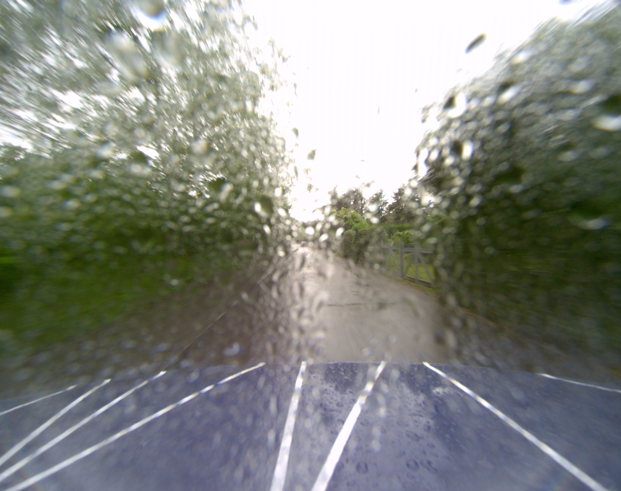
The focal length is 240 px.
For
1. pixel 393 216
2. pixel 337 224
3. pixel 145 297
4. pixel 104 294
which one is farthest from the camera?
pixel 393 216

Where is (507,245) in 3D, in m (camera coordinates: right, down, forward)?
(3.17, 0.00, 3.90)

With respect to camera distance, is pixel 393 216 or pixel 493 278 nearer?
pixel 493 278

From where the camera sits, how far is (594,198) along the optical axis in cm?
270

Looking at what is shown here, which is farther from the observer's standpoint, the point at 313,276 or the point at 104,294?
the point at 313,276

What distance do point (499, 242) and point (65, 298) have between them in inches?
290

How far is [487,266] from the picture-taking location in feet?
14.2

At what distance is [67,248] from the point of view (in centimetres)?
414

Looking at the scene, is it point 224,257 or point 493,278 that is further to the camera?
point 224,257

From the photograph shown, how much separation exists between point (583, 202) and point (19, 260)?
7.65 m

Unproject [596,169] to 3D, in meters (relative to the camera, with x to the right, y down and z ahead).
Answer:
(3.03, -0.81, 2.58)

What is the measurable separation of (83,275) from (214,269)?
4.91 metres

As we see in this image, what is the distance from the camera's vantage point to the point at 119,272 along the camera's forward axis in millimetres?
5318

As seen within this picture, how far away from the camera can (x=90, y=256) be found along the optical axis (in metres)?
5.00

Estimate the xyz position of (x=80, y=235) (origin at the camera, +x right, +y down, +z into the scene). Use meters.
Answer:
(-4.87, -0.22, 4.86)

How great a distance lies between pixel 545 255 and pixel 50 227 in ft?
28.8

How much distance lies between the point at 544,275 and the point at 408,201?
1539 inches

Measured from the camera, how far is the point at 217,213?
830 centimetres

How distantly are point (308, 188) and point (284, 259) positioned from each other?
10929 millimetres

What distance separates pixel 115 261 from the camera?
5.40m

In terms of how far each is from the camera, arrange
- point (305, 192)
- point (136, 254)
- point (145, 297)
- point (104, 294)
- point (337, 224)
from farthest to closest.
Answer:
1. point (337, 224)
2. point (305, 192)
3. point (136, 254)
4. point (145, 297)
5. point (104, 294)

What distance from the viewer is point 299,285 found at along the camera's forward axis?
900 centimetres

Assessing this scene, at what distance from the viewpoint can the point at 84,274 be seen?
4.55 m
